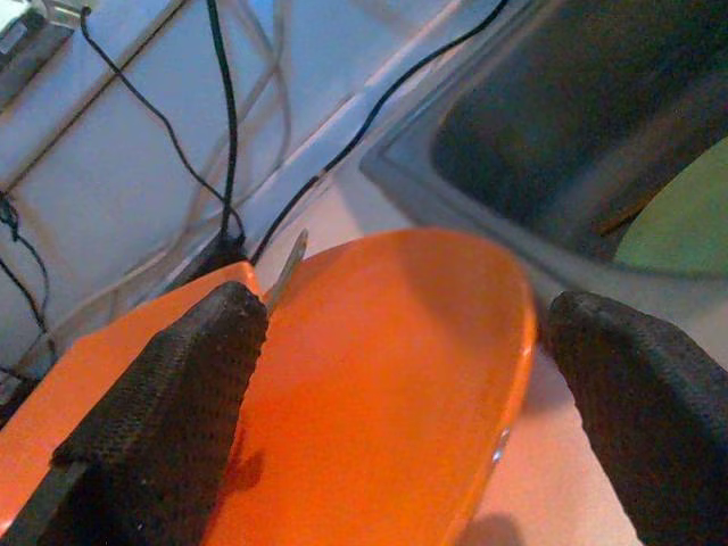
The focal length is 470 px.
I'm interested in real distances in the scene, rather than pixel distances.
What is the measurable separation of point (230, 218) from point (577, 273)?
37.3cm

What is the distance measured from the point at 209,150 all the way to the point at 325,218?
0.452 ft

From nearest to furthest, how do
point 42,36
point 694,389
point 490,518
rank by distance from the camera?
1. point 694,389
2. point 490,518
3. point 42,36

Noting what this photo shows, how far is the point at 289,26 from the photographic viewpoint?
410mm

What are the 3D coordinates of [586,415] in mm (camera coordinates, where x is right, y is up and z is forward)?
(43, -28, 90)

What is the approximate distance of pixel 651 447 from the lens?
0.230 feet

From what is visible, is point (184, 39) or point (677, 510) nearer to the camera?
point (677, 510)

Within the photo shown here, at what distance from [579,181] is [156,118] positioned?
1.283ft

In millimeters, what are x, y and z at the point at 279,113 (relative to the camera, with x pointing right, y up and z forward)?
(-84, 153, 446)

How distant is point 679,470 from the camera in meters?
0.064

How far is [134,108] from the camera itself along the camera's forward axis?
0.405 metres

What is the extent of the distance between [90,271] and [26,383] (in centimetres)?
13.5

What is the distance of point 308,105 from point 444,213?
24.3cm

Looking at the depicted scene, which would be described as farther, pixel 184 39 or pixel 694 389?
pixel 184 39

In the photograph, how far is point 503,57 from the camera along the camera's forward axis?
38.6cm

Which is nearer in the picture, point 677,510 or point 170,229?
point 677,510

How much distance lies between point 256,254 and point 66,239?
18.5 centimetres

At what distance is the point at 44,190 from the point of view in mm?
423

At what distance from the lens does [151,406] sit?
0.203ft

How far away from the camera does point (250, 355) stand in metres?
0.095

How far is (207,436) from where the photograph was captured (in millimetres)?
74

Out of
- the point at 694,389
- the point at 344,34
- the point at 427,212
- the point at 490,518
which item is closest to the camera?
the point at 694,389

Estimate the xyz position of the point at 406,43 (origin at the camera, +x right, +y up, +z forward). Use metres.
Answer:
(0.039, 0.220, 0.445)
